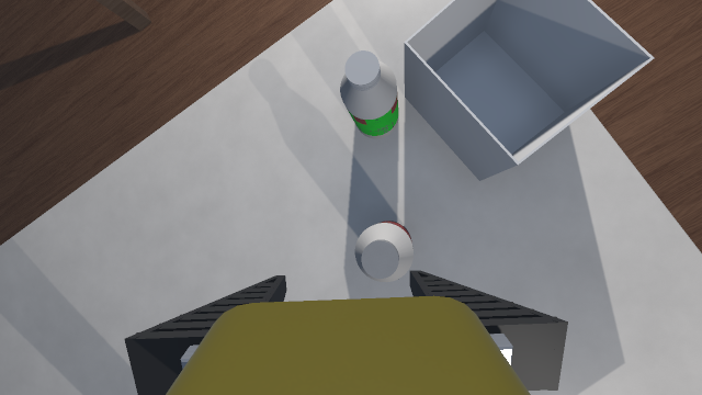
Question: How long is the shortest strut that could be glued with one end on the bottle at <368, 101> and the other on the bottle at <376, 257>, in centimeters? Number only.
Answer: 10.6

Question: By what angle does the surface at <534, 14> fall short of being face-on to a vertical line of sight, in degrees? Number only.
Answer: 90

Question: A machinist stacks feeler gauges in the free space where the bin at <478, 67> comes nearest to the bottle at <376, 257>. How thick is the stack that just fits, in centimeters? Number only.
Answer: 10.5

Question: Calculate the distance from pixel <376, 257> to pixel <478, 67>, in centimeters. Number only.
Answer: 28.0

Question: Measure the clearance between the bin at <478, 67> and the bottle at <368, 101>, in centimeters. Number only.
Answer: 1.5

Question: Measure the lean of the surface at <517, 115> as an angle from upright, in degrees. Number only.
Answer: 90

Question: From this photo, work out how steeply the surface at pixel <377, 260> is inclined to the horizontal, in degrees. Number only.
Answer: 0

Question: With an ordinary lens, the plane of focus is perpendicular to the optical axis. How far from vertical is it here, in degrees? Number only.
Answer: 79

